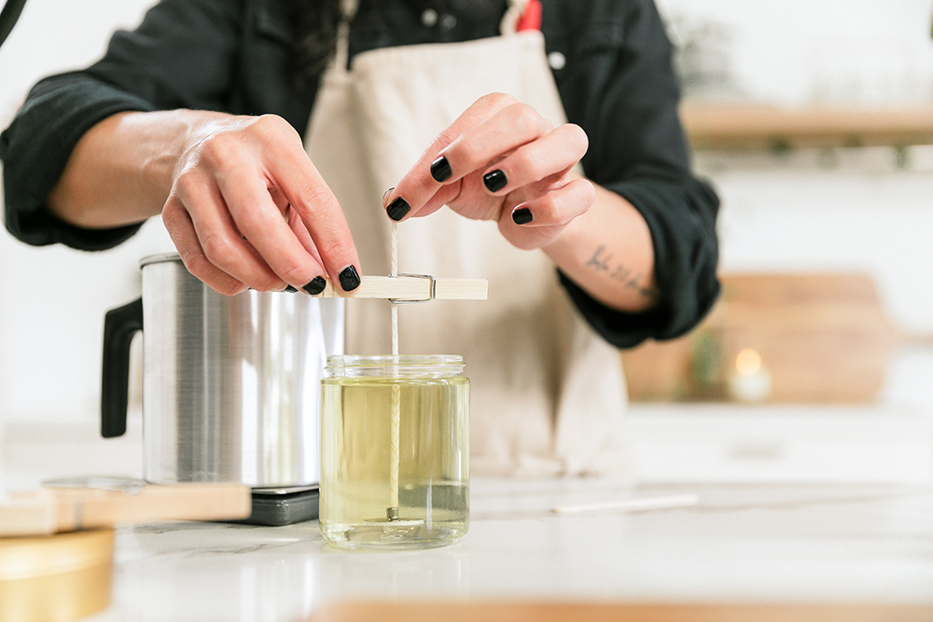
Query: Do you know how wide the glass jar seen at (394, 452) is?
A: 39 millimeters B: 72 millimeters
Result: B
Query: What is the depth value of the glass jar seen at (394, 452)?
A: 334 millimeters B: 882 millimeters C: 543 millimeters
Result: C
